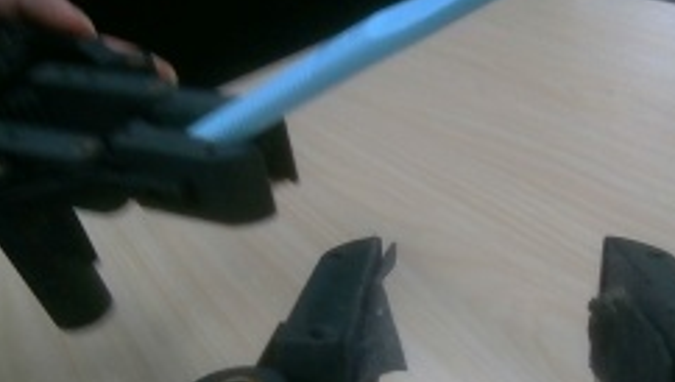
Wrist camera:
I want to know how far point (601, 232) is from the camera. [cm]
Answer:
29.5 centimetres
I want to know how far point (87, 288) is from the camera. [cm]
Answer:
23.9 centimetres
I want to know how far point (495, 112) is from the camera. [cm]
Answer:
41.4 centimetres
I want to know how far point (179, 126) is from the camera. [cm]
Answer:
18.6 centimetres
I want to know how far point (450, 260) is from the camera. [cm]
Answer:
30.7 centimetres
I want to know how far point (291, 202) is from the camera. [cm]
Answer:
38.5 centimetres
